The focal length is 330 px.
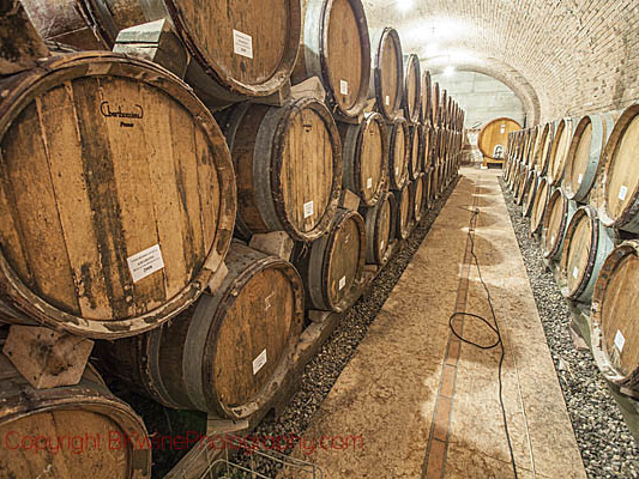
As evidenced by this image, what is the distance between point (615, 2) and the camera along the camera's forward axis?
441 centimetres

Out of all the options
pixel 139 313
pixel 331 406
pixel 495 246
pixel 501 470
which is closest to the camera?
pixel 139 313

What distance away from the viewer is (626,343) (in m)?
2.13

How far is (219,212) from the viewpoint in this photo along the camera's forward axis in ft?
4.80

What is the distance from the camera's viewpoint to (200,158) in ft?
4.34

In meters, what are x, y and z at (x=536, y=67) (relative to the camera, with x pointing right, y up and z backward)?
(6.20, 4.92, -9.51)

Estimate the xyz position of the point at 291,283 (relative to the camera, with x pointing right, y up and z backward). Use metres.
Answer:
(-0.17, -0.28, -2.09)

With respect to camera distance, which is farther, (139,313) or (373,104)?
(373,104)

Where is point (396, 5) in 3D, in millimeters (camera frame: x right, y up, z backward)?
(1834, 5609, -7934)

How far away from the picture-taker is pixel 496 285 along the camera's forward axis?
4.22 meters

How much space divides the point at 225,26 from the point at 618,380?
114 inches

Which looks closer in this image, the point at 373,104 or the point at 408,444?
the point at 408,444

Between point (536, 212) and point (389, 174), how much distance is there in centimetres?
335

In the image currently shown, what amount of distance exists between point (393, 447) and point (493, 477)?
0.55 m

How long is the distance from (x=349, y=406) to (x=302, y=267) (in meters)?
1.07

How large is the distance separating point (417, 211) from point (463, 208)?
3020 millimetres

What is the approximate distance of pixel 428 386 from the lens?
8.29 feet

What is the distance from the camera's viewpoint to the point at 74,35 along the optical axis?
3.82 feet

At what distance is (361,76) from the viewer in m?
3.01

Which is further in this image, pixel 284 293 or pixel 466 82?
pixel 466 82

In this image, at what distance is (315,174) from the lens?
2.28 metres

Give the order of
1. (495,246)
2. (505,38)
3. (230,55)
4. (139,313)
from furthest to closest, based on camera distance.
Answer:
(505,38) → (495,246) → (230,55) → (139,313)

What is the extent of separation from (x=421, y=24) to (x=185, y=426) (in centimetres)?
1128
